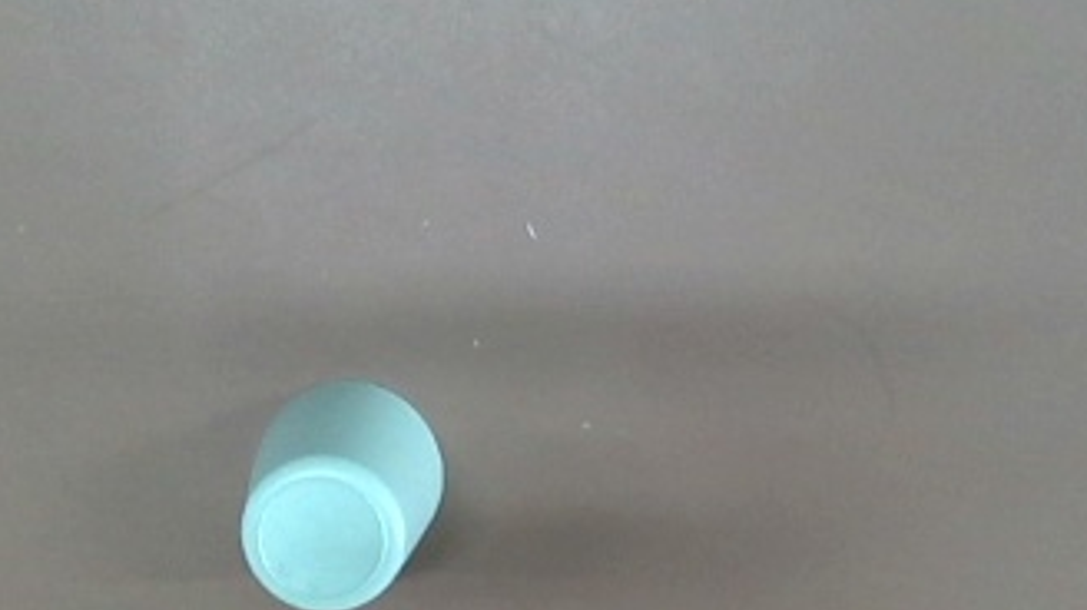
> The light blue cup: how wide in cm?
I'd estimate 6.2 cm.
